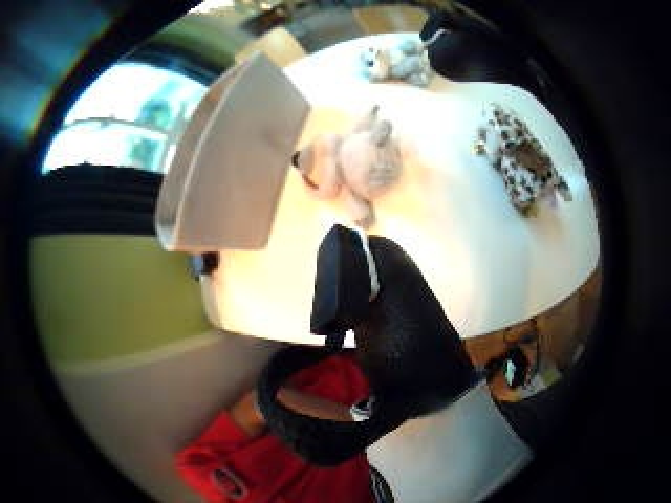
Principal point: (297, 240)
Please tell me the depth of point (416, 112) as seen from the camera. 164 mm
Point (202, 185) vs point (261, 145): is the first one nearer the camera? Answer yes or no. yes
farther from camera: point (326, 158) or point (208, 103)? point (208, 103)
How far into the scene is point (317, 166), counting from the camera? 180 mm
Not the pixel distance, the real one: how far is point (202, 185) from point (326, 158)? 158 mm
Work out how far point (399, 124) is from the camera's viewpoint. 180 mm
